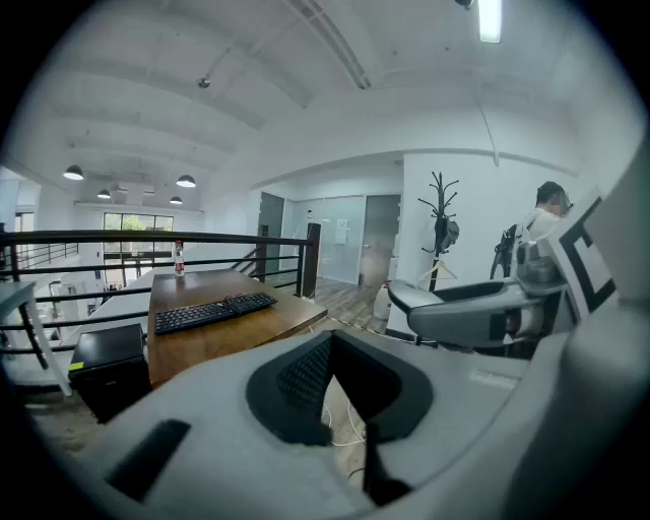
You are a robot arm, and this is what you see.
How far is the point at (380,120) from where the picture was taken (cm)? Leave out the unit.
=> 152.0
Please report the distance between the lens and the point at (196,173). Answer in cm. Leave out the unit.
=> 403.5
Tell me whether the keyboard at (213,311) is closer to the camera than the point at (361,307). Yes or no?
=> Yes.
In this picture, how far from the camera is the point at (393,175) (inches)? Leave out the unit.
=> 131.5
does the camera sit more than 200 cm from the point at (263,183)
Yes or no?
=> Yes.
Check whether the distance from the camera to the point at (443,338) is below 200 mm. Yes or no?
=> Yes.
